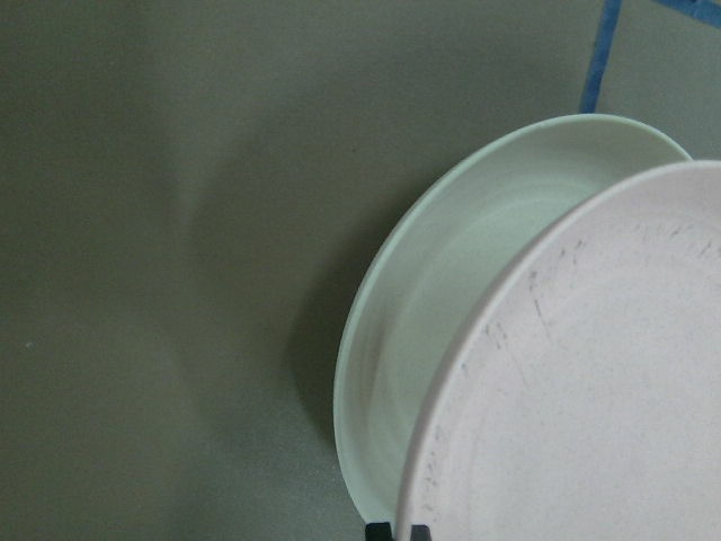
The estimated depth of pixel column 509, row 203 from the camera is 22.5 cm.
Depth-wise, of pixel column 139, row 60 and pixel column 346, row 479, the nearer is pixel column 139, row 60.
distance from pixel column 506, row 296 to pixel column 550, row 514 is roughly 8.3 cm
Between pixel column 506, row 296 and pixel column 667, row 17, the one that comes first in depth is pixel column 506, row 296.
